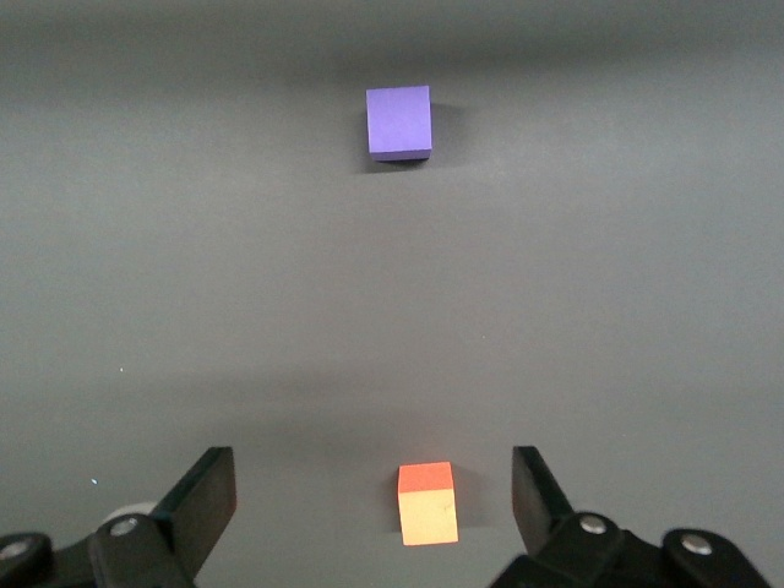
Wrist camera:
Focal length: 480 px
Does the orange block near (425, 486) measure under 10 centimetres across? Yes
Does the purple block near (398, 110) need to move down or up in the image so that it reaches the orange block near (425, 486)? Down
